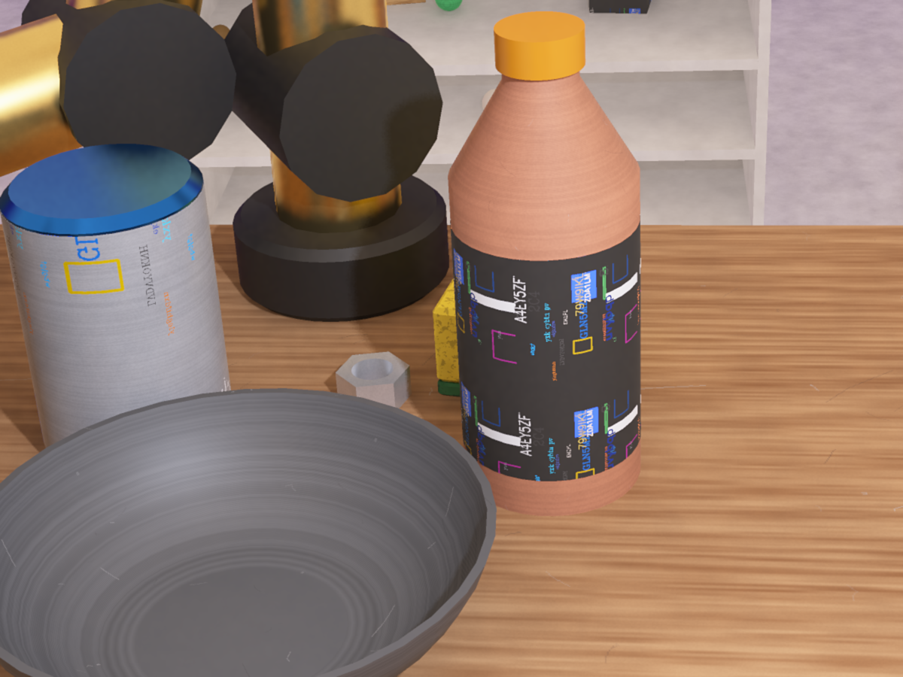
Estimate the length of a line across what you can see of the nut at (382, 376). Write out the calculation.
Physical size ≈ 2.9 cm
Opposite edges: (341, 366), (410, 384)
Apparent size = sqrt((410 - 341)^2 + (384 - 366)^2) = 71 px
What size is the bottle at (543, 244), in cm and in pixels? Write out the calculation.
Physical size ≈ 17.8 cm
Opposite edges: (543, 11), (545, 515)
Apparent size = sqrt((545 - 543)^2 + (515 - 11)^2) = 504 px
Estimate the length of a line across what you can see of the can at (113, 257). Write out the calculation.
Physical size ≈ 10.2 cm
Opposite edges: (92, 145), (142, 407)
Apparent size = sqrt((142 - 92)^2 + (407 - 145)^2) = 267 px
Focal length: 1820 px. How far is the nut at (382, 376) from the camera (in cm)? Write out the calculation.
Depth = focal length * physical size / apparent size = 1820 * 2.9 / 71 = 74.3 cm
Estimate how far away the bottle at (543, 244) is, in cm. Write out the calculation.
Depth = focal length * physical size / apparent size = 1820 * 17.8 / 504 = 64.3 cm
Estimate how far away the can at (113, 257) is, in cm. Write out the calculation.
Depth = focal length * physical size / apparent size = 1820 * 10.2 / 267 = 69.5 cm
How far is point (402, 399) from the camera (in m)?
0.724
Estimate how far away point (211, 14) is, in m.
2.768
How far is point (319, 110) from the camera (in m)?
0.741
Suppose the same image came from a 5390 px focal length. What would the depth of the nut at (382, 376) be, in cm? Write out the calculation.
Depth = focal length * physical size / apparent size = 5390 * 2.9 / 71 = 220.2 cm
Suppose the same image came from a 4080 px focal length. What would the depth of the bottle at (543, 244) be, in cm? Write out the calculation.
Depth = focal length * physical size / apparent size = 4080 * 17.8 / 504 = 144.1 cm
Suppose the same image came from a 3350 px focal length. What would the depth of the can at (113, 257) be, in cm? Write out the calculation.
Depth = focal length * physical size / apparent size = 3350 * 10.2 / 267 = 128.0 cm
